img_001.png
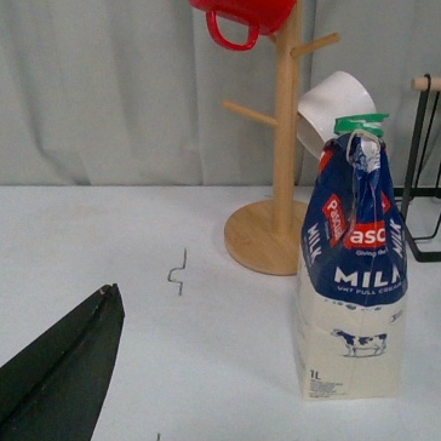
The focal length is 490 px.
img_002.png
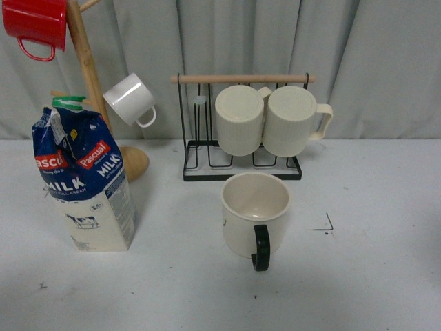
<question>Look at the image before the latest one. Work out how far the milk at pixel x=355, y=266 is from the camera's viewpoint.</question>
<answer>29.5cm</answer>
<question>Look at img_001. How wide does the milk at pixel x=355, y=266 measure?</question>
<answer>7.3cm</answer>
